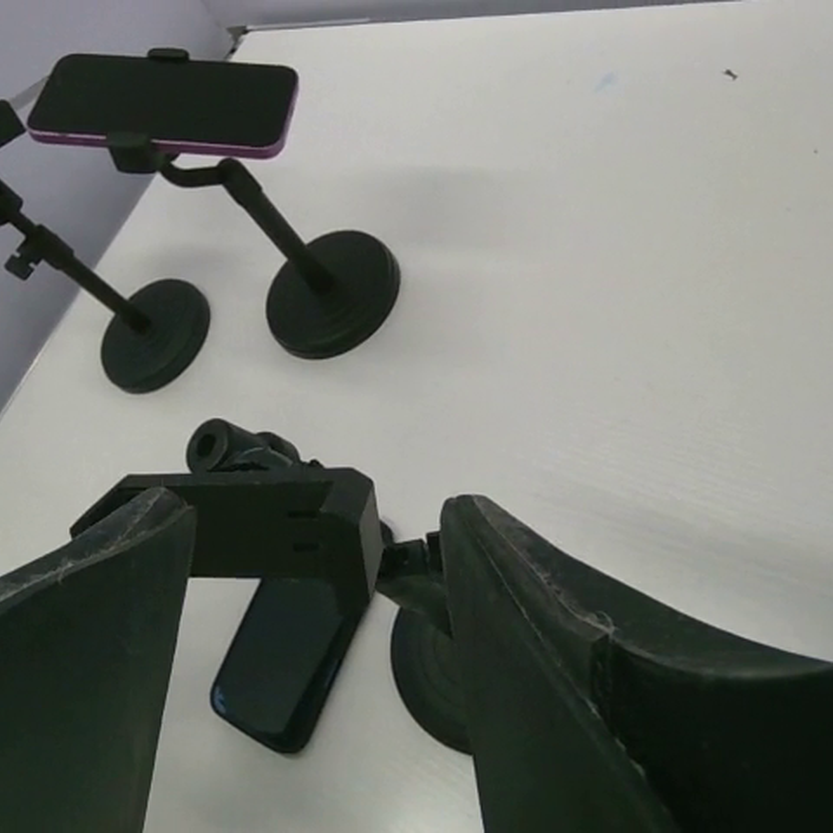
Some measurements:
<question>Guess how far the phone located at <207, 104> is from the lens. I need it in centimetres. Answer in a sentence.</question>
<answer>From the lens, the phone located at <207, 104> is about 42.0 centimeters away.</answer>
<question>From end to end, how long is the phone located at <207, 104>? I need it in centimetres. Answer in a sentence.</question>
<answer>A ruler laid along the phone located at <207, 104> would read about 14.6 centimeters.</answer>
